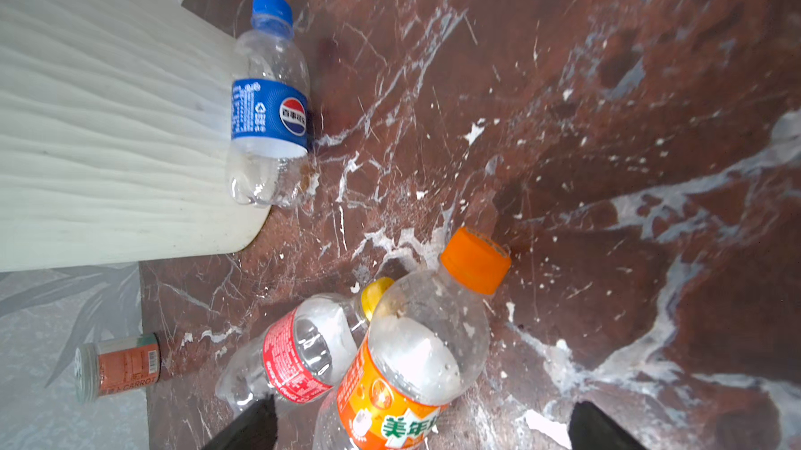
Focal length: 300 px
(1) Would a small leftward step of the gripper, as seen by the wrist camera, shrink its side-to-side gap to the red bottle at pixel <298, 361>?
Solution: yes
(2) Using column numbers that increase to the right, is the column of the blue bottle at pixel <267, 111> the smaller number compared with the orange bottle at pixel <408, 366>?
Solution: yes
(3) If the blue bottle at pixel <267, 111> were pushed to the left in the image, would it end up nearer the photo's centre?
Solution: no
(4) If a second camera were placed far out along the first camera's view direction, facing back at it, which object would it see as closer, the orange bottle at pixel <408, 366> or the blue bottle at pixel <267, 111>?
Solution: the blue bottle
